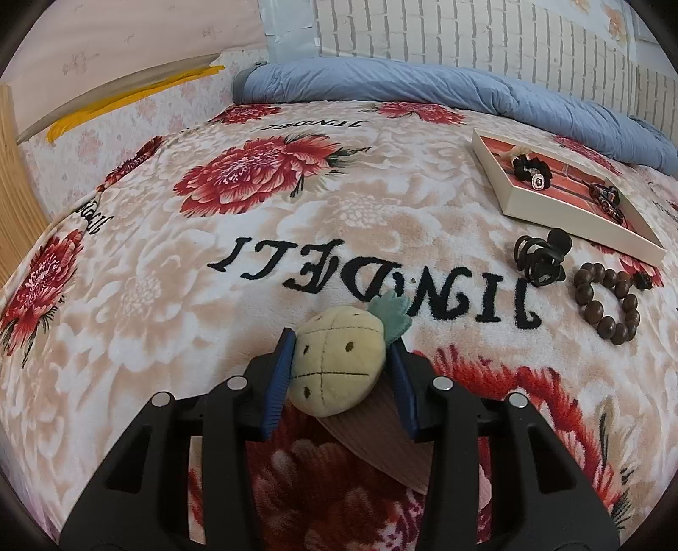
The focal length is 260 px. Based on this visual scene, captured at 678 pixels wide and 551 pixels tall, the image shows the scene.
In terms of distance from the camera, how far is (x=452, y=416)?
5.8 cm

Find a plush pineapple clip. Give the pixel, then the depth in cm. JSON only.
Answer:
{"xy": [335, 365], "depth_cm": 9.1}

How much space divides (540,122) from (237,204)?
940 mm

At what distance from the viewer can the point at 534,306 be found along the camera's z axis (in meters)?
0.155

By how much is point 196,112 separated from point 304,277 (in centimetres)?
81.6

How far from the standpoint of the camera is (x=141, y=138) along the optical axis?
47.7 cm

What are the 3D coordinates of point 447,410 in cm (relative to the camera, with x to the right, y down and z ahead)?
(3.0, 4.0, 6.1)

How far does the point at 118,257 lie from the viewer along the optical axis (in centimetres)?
23.7

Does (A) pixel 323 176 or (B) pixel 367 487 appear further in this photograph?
(A) pixel 323 176

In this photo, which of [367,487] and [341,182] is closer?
[367,487]

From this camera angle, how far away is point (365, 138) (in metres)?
0.410

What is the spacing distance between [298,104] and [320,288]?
85.5 centimetres

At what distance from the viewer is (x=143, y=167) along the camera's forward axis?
1.522ft

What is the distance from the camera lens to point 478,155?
0.327 metres

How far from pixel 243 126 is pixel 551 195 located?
2.339ft

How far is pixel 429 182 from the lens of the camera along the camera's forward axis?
0.935 feet

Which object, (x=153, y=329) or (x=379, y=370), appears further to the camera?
(x=153, y=329)

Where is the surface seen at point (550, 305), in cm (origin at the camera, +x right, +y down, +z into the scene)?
(16.6, 2.8, 15.5)
